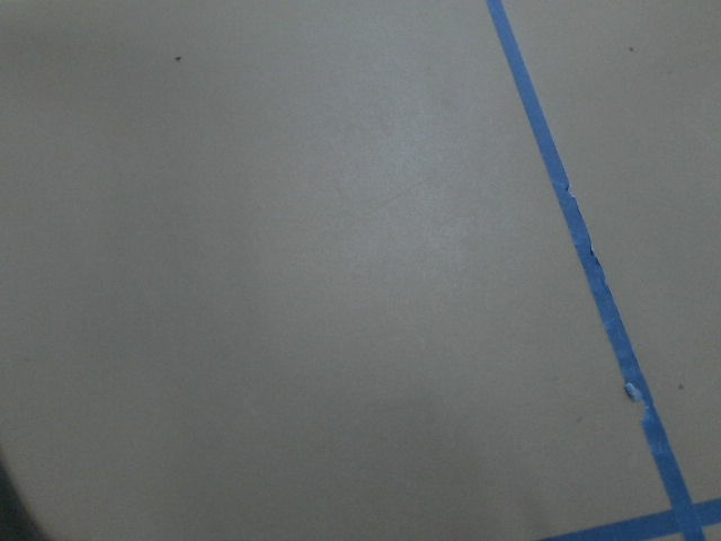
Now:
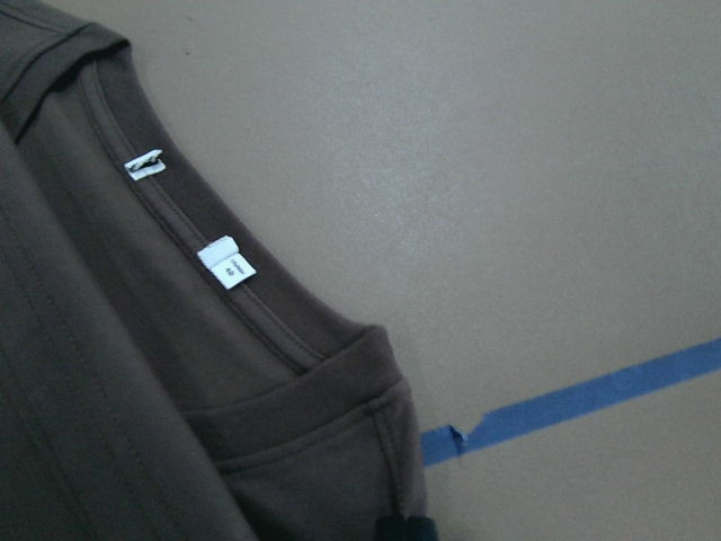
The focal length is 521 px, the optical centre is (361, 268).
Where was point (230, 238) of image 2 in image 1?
out of view
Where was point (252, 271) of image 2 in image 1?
out of view
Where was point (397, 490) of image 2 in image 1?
out of view
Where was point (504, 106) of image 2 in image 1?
[229, 348]
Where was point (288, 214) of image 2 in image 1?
[35, 441]
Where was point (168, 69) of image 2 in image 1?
out of view
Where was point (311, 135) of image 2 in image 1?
[70, 368]
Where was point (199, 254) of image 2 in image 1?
out of view
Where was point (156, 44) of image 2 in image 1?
out of view
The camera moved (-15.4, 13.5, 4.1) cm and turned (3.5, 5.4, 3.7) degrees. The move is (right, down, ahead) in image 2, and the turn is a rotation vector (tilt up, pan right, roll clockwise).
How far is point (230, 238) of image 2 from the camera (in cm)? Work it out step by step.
Same point in image 1: out of view, so can't triangulate
Depth by eye: about 19.1 cm
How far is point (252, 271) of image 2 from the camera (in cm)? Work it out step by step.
Same point in image 1: out of view, so can't triangulate
Depth by eye: about 18.6 cm
